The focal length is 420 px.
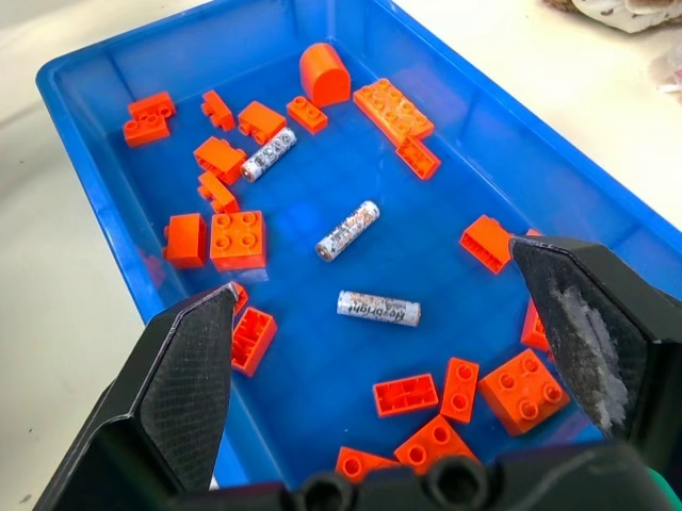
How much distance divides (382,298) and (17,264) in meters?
0.209

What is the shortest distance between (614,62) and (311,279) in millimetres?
342

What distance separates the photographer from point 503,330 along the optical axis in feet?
0.745

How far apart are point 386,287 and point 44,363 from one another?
0.187 m

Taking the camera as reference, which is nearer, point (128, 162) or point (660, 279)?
point (660, 279)

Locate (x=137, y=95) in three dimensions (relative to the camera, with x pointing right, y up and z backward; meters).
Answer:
(-0.141, 0.115, -0.297)

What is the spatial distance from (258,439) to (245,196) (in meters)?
0.147

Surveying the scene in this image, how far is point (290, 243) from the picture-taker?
25.3 centimetres

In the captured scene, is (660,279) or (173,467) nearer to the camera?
(173,467)

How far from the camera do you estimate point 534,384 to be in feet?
0.651

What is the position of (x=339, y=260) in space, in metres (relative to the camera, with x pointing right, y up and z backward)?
(0.002, -0.003, -0.248)

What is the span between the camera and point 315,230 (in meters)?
0.258

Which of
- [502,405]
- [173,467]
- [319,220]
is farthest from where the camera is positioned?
[319,220]

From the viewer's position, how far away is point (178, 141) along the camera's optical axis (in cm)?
29.5

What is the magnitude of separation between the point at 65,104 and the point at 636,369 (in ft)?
0.969

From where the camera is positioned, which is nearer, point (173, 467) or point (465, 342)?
point (173, 467)

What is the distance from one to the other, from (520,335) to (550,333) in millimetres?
152

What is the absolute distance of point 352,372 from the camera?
21.6 centimetres

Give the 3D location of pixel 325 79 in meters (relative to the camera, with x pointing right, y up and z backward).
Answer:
(-0.007, 0.123, -0.291)

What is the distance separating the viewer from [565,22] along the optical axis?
390 millimetres

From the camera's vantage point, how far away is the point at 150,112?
29.7 cm

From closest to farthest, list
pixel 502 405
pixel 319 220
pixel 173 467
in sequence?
pixel 173 467 < pixel 502 405 < pixel 319 220

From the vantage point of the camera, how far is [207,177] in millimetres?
268
